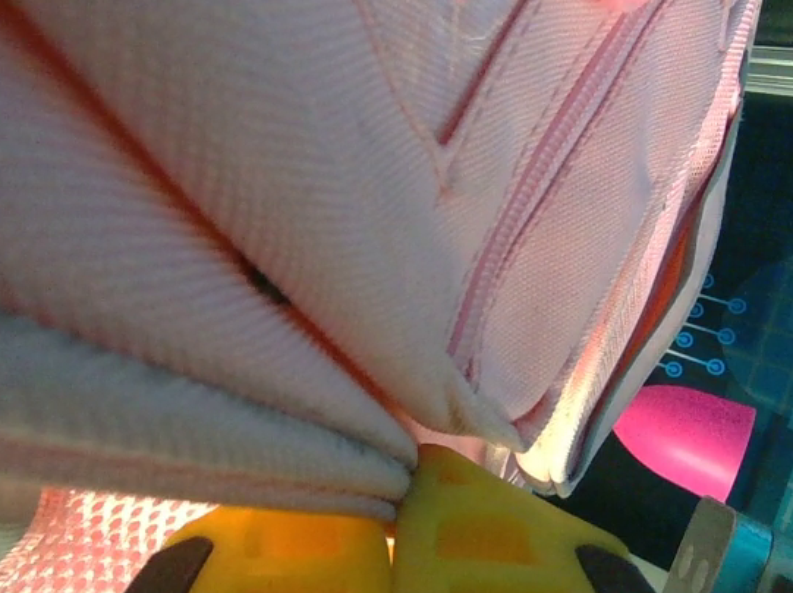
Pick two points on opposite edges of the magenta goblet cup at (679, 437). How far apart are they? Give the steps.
Actual size: about 7.8 cm
Opposite edges: (666, 479), (695, 390)
Size in the image = sqrt((695 - 666)^2 + (479 - 390)^2) = 94 px
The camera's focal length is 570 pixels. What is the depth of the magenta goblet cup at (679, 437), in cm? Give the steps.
Distance from the camera = focal length * actual size / size in the image = 570 * 7.8 / 94 = 47.3 cm
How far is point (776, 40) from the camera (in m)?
0.631
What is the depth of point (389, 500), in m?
0.072
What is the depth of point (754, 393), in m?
0.624
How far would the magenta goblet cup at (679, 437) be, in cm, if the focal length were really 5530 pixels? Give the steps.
Distance from the camera = focal length * actual size / size in the image = 5530 * 7.8 / 94 = 458.9 cm
